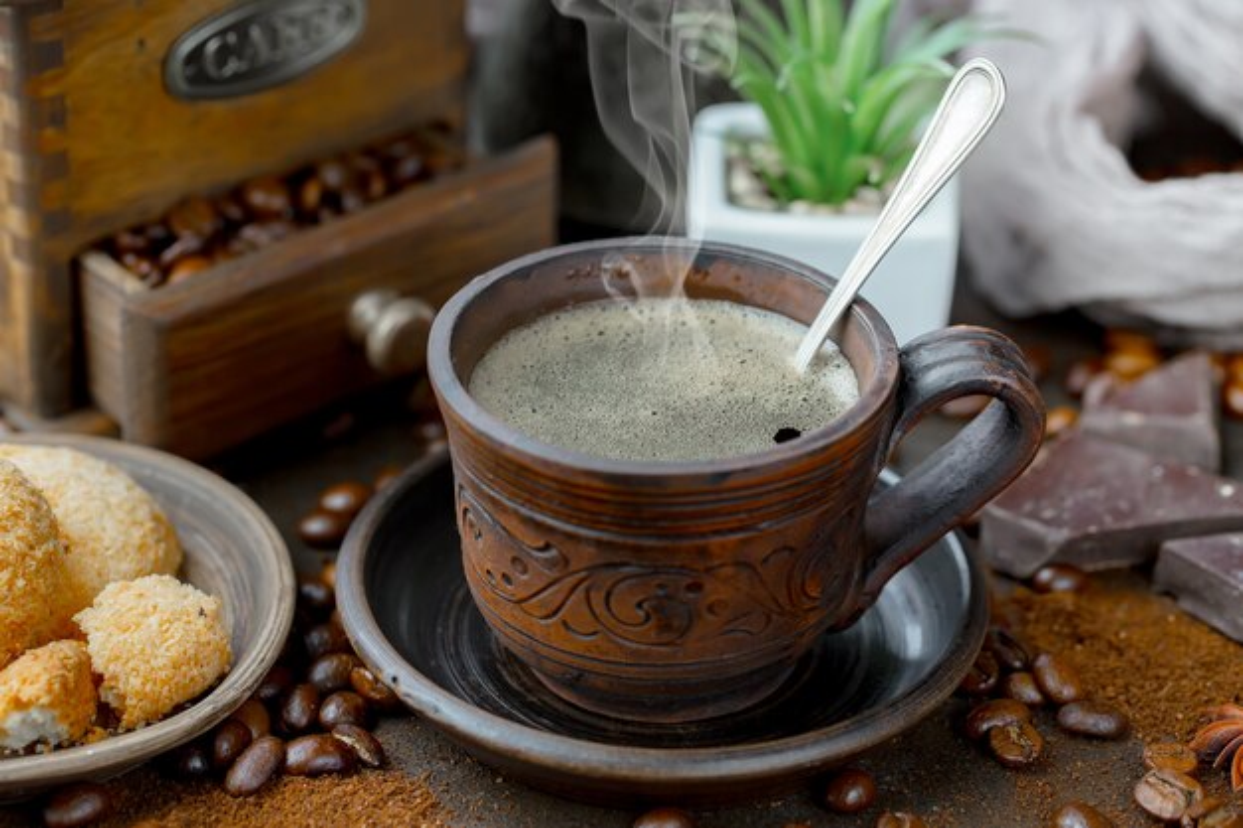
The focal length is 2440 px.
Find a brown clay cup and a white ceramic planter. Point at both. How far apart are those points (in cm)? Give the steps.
Brown clay cup: pixel (709, 527), depth ≈ 50.4 cm
White ceramic planter: pixel (823, 235), depth ≈ 66.4 cm
Difference in the image plane ≈ 8.1 cm
Depth difference = 66.4 − 50.4 = 16.0 cm
Distance = √(difference in the image plane² + depth difference²) = √(8.1² + 16.0²) = 17.9 cm
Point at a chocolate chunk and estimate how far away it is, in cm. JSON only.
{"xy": [1160, 412], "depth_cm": 68.2}
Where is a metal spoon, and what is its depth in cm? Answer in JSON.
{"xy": [918, 185], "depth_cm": 54.9}
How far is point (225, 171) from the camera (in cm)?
67.8
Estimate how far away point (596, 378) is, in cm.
55.5
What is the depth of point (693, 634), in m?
0.522
